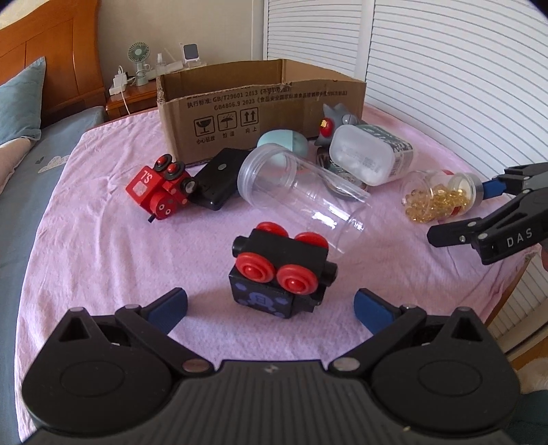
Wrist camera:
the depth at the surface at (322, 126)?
That's 25.3 cm.
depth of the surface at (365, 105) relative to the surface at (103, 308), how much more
About 27.9 cm.
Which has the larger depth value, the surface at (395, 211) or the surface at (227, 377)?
Probably the surface at (395, 211).
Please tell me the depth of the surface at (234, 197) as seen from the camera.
That's 22.0 cm.
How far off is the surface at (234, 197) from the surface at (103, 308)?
Looks like 14.0 cm.
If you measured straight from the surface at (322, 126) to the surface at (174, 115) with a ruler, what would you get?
approx 15.2 cm
